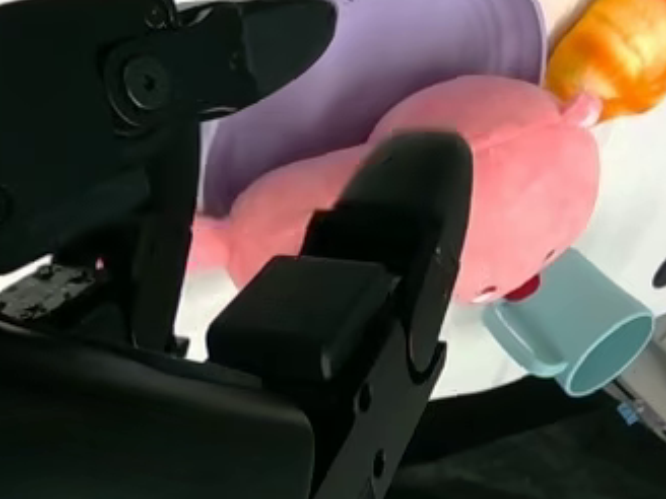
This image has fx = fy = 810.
measured depth of pixel <595, 368> (millimeters) = 545
camera depth of pixel <427, 112> (millimeters) = 356
Distance (pixel <640, 159>, pixel <482, 106>) (millimeters) = 288
depth of pixel <524, 234> (millimeters) = 349
pixel <640, 159> camera distance (millimeters) = 583
pixel <559, 353> depth (millimeters) = 516
distance camera to pixel <482, 106> (millimeters) = 344
range to pixel <264, 145> (millimeters) = 375
